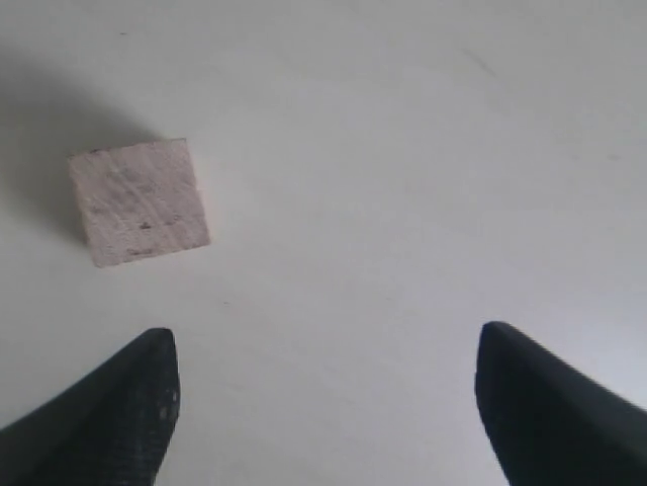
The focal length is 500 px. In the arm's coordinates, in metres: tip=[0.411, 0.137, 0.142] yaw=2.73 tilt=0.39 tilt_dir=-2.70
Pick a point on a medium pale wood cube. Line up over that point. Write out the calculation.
Medium pale wood cube: at (140, 205)
Spot straight below the gripper: (243, 263)
Gap right in the picture ≈ -0.051 m
Gap up in the picture ≈ 0.034 m
Picture right, in the arm's axes = (cos(yaw), sin(yaw)) = (cos(2.73), sin(2.73)) = (-0.916, 0.400)
Picture up, in the arm's axes = (-sin(yaw), cos(yaw)) = (-0.400, -0.916)
Move = gap right * picture right + gap up * picture up = -0.051 * (-0.916, 0.400) + 0.034 * (-0.400, -0.916) = (0.033, -0.052) m
Goal = tip + move = (0.411, 0.137) + (0.033, -0.052) = (0.444, 0.085) m
Distance to move = sqrt(0.033^2 + (-0.052)^2) = 0.062 m
Lined up to begin with (within 0.02 m)? 0.062 >= 0.02, so no
